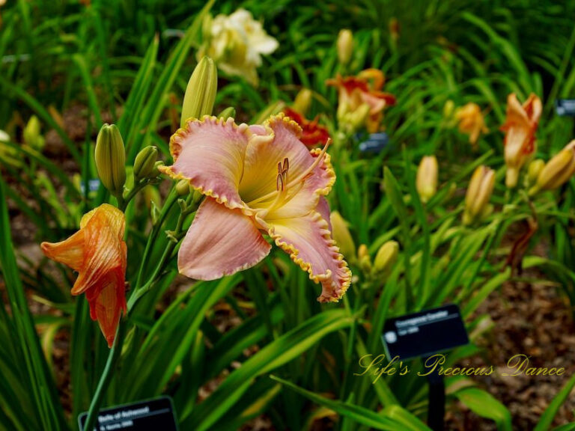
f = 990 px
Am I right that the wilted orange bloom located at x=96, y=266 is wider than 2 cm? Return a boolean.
True

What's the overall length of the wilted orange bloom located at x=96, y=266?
About 8.1 cm

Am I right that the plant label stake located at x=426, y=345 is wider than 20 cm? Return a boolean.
False

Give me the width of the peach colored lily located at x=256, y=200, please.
About 14.7 cm

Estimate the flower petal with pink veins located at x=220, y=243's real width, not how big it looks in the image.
About 4.9 cm

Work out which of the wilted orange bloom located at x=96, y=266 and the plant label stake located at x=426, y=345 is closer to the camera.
The wilted orange bloom

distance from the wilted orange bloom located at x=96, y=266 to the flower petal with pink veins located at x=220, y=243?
About 7.7 cm

